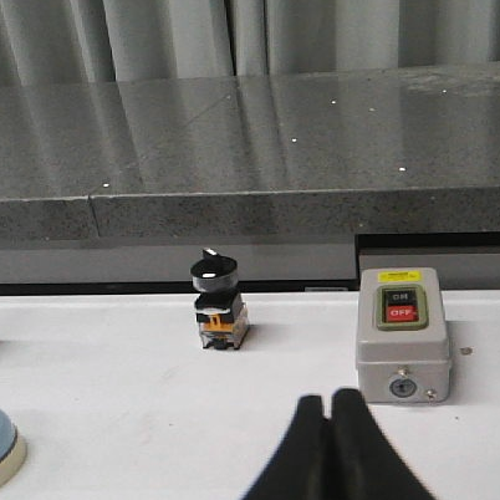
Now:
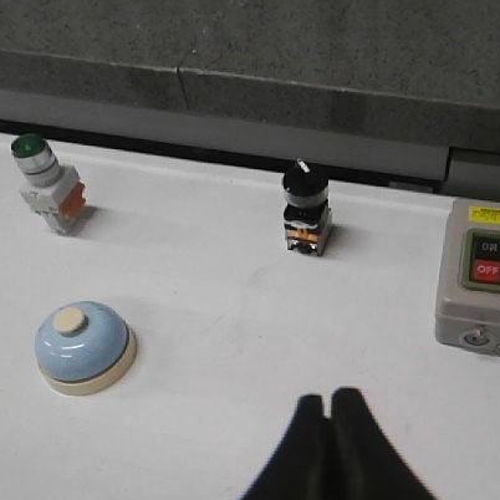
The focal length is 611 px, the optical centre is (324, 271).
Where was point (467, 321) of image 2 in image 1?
[388, 364]
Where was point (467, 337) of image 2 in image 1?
[393, 387]
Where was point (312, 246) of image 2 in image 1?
[228, 340]
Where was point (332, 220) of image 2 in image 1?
[249, 320]
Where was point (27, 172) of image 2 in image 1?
out of view
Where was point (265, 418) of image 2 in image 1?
out of view
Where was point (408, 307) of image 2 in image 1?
[332, 379]
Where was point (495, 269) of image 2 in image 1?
[408, 311]
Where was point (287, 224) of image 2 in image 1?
[199, 313]
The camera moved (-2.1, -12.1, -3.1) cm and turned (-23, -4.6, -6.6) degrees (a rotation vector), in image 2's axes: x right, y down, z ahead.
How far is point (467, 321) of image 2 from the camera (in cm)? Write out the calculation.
In image 1: (388, 364)
Lens distortion: small
With the camera's turn undone = (388, 364) rotated by (23, 4.6, 6.6) degrees = (443, 125)
Parallax in y = 125 - 321 = -196 px
Pixels from centre = 125 - 271 = -146 px
Depth = (focal length · move down - pixels from centre · move ahead) / parallax = (611 · (-12.1) - (-146) · (-3.1)) / (-196) = (-7393.1 - 452.6) / (-196) = -7845.7 / (-196) = 40.0 cm
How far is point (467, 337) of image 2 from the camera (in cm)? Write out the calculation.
In image 1: (393, 387)
Lens distortion: small
With the camera's turn undone = (393, 387) rotated by (23, 4.6, 6.6) degrees = (444, 149)
Parallax in y = 149 - 337 = -188 px
Pixels from centre = 149 - 271 = -122 px
Depth = (focal length · move down - pixels from centre · move ahead) / parallax = (611 · (-12.1) - (-122) · (-3.1)) / (-188) = (-7393.1 - 378.2) / (-188) = -7771.3 / (-188) = 41.3 cm
